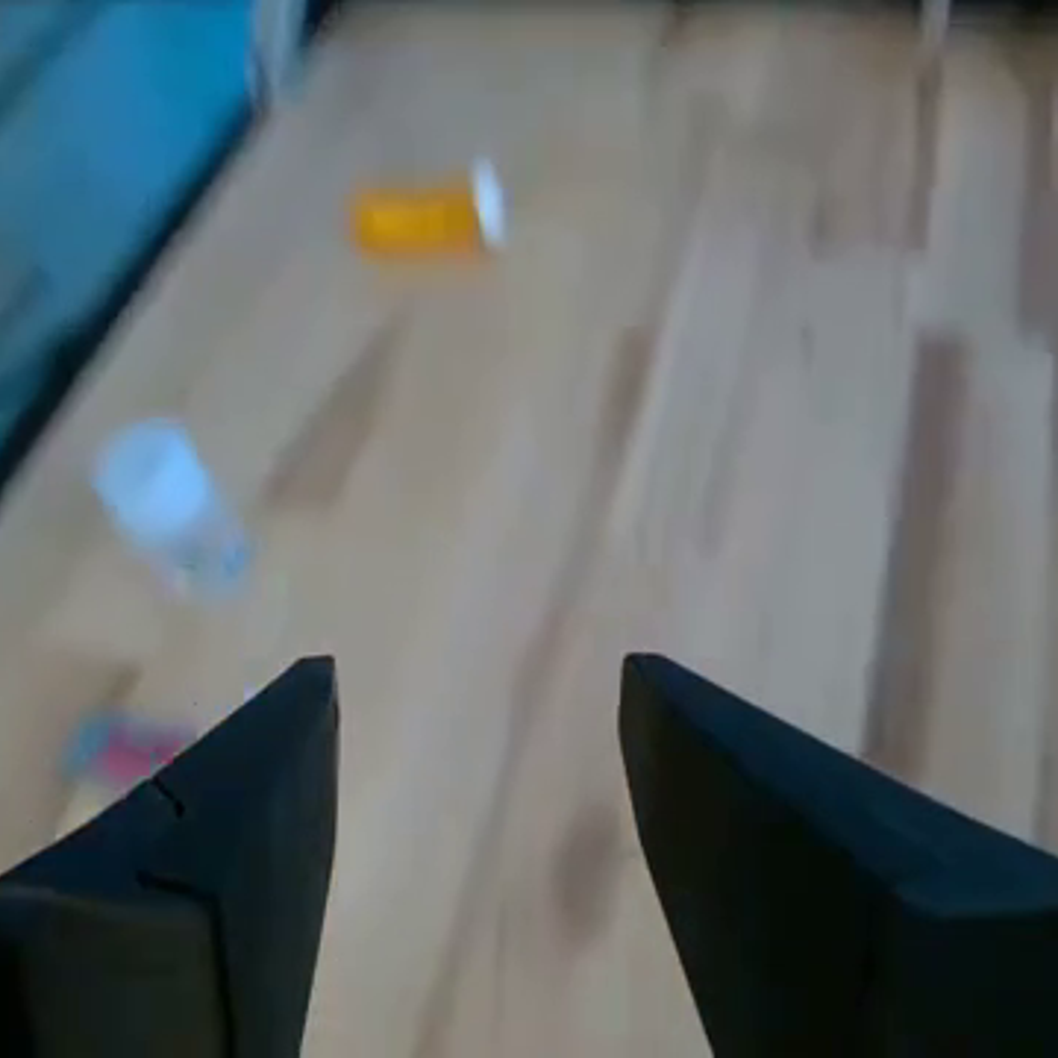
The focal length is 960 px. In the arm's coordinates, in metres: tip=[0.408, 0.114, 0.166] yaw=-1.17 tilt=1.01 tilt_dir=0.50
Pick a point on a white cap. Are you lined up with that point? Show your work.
White cap: at (154, 483)
Spot straight below the gripper: (557, 996)
Offset right in the image ≈ -0.105 m
Offset up in the image ≈ 0.132 m
Image right, in the arm's axes = (cos(yaw), sin(yaw)) = (cos(-1.17), sin(-1.17)) = (0.390, -0.921)
Image up, in the arm's axes = (-sin(yaw), cos(yaw)) = (0.921, 0.390)
Move = offset right * image right + offset up * image up = -0.105 * (0.390, -0.921) + 0.132 * (0.921, 0.390) = (0.081, 0.148) m
Goal = tip + move = (0.408, 0.114) + (0.081, 0.148) = (0.489, 0.262) m
Length of the move = sqrt(0.081^2 + 0.148^2) = 0.169 m
Lined up (within 0.02 m)? 0.169 >= 0.02, so no
